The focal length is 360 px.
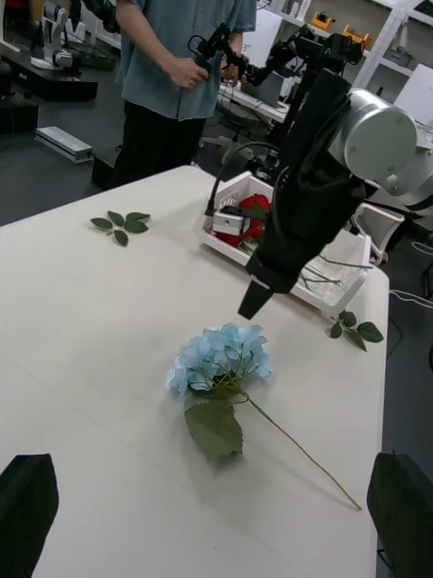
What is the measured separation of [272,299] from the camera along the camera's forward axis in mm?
738

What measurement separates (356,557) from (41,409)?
1.308 feet

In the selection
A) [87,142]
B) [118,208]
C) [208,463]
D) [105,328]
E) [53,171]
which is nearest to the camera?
[208,463]

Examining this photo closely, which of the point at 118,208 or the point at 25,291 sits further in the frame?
the point at 118,208

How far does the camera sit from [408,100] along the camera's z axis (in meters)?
2.451

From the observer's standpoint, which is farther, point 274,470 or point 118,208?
point 118,208

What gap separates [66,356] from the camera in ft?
1.538

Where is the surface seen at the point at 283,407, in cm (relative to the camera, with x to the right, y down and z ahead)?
(10.4, 17.8, 53.0)

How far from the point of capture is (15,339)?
461 millimetres

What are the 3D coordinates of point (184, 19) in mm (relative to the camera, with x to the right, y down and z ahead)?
(-98, -882, 1143)

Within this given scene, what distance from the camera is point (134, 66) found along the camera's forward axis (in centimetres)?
121.2

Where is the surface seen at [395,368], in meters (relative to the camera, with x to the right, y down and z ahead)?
(1.070, 0.472, 2.078)

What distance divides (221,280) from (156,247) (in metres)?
0.152

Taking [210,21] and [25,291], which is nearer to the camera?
[25,291]

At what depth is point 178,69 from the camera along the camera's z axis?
45.23 inches

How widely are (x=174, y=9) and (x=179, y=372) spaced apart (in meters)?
1.203

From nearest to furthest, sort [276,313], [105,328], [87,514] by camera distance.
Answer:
[87,514] < [105,328] < [276,313]

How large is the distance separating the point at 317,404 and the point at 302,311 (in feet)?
0.752

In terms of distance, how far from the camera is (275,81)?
275.9cm

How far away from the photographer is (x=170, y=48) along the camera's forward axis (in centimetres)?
118.6

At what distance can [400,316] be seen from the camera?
8.392ft

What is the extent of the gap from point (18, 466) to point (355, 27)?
20.182 feet

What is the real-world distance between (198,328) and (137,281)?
0.141m
